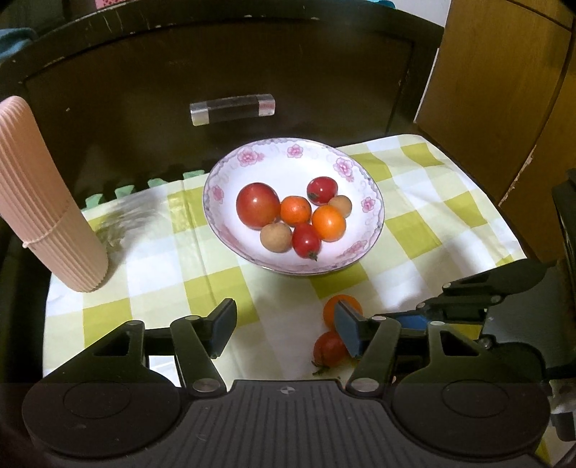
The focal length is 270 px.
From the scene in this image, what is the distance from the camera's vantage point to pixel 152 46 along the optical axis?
0.595 ft

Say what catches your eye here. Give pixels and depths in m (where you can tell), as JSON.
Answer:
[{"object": "clear handle", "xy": [232, 109]}, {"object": "red tomato", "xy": [327, 347], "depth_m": 0.197}, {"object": "white floral bowl", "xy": [230, 230], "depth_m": 0.254}, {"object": "ribbed pink cylinder case", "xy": [39, 201]}]

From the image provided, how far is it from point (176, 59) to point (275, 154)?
16.6 centimetres

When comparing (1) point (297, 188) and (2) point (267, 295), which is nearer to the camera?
(2) point (267, 295)

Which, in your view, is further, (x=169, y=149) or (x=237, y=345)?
(x=169, y=149)

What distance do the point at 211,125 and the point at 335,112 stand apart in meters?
0.160

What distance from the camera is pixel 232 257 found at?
10.19 inches

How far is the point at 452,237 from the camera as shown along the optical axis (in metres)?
0.292

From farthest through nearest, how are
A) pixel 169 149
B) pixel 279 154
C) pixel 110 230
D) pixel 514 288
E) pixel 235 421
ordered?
1. pixel 279 154
2. pixel 169 149
3. pixel 110 230
4. pixel 514 288
5. pixel 235 421

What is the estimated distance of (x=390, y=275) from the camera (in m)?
0.262

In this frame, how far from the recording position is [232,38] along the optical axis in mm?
205

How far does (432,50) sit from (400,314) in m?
0.346

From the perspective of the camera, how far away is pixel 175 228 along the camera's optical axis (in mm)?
270

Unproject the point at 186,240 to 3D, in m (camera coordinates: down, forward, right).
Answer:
(-0.003, 0.263, -0.103)

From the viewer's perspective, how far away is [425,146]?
38.4cm

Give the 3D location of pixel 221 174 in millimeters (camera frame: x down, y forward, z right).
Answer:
(-76, 282, -72)

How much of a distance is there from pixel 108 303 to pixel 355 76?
1.228 feet

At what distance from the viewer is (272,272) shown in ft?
0.833
